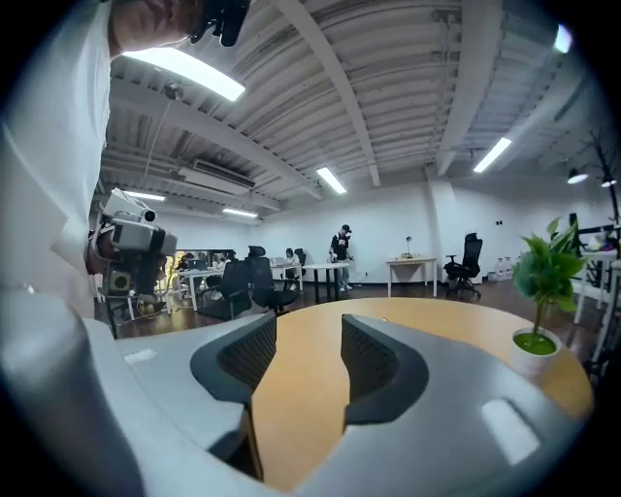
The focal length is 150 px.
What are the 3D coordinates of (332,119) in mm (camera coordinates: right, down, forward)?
(369, -1972, 1903)

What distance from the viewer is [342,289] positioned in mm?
3629

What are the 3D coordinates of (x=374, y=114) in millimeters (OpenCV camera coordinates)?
(1016, -2041, 1738)

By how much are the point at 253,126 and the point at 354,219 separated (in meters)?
3.34

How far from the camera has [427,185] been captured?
10.104 feet

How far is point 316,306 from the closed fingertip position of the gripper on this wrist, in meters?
0.72

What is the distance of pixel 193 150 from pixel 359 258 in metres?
4.66

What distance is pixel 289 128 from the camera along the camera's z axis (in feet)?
6.73

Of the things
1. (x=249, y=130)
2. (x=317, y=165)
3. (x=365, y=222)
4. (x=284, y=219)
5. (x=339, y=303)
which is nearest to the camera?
(x=339, y=303)

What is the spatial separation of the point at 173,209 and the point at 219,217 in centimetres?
166.9

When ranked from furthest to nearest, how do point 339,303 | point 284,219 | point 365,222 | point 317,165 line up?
point 284,219, point 365,222, point 317,165, point 339,303

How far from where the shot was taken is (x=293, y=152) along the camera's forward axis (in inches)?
106.96

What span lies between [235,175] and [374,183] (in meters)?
3.49

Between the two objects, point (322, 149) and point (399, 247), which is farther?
point (399, 247)

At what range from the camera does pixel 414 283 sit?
3.23 meters

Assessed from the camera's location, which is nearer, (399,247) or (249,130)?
(249,130)

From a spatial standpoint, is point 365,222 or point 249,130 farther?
point 365,222

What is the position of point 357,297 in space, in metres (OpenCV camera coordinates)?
(1.046, 1.140, 2.985)

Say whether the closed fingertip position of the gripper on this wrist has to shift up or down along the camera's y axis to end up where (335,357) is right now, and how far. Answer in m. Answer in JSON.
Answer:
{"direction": "down", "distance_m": 0.272}

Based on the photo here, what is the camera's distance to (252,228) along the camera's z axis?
6327mm

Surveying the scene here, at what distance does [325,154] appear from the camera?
111.82 inches

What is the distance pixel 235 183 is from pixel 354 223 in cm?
330.6

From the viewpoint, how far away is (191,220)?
4404 millimetres

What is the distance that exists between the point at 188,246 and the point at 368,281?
5.93 meters

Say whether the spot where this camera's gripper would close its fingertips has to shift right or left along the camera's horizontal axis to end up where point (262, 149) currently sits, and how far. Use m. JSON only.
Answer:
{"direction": "left", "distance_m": 0.866}

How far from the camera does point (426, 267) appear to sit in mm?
3077

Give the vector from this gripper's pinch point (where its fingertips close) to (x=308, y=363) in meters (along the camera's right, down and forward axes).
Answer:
(0.005, 0.276, 0.236)
